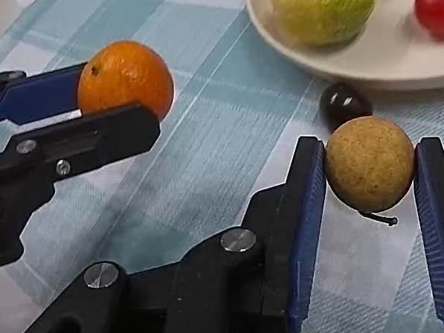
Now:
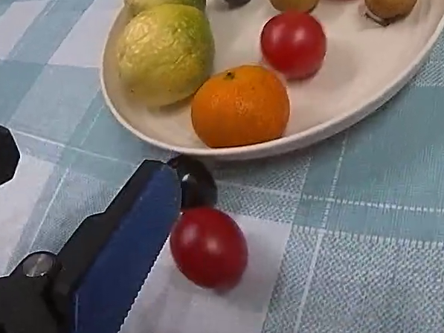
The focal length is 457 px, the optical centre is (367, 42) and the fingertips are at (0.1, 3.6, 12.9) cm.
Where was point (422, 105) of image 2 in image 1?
out of view
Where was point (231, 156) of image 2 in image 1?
[395, 85]
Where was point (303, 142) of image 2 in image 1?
out of view
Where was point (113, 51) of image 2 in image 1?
out of view
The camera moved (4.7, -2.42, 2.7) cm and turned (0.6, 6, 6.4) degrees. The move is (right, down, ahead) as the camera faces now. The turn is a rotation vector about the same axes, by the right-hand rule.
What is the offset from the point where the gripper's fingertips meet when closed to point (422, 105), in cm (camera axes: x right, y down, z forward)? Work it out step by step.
In image 1: out of view, so can't triangulate
Depth by eye ≈ 19.5 cm
Right of the camera = (x - centre x) · depth / focal length = (422 - 367) · 19.5 / 457 = 2.3 cm
Down from the camera = (y - centre y) · depth / focal length = (105 - 42) · 19.5 / 457 = 2.7 cm
From the fingertips = (right, down, depth) - fingertips = (2.3, 2.7, 19.5) - (0.1, 3.6, 12.9) = (2.2, -0.9, 6.6) cm
Would the fingertips close on that exact spot? no
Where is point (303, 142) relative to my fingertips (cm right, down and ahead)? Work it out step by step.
In image 1: out of view, so can't triangulate
Depth by eye ≈ 16.6 cm
Right of the camera = (x - centre x) · depth / focal length = (303 - 367) · 16.6 / 457 = -2.3 cm
Down from the camera = (y - centre y) · depth / focal length = (142 - 42) · 16.6 / 457 = 3.6 cm
From the fingertips = (right, down, depth) - fingertips = (-2.3, 3.6, 16.6) - (0.1, 3.6, 12.9) = (-2.4, 0.0, 3.7) cm
Would the fingertips close on that exact spot? no
